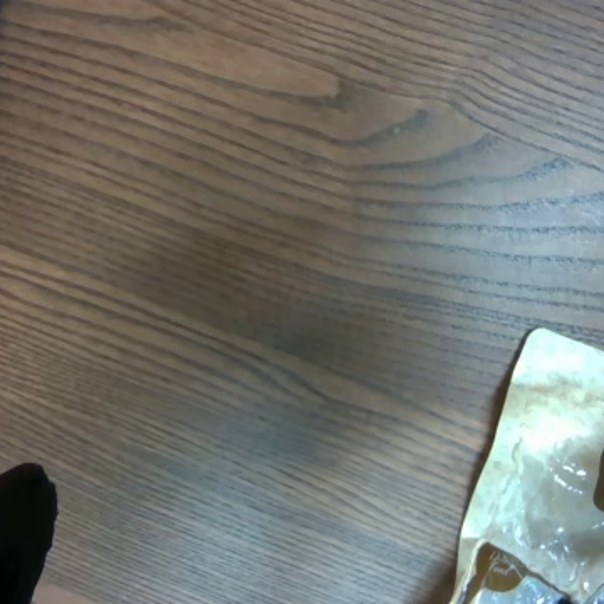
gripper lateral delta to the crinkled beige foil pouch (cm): right by 12.1
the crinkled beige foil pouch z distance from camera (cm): 24.5
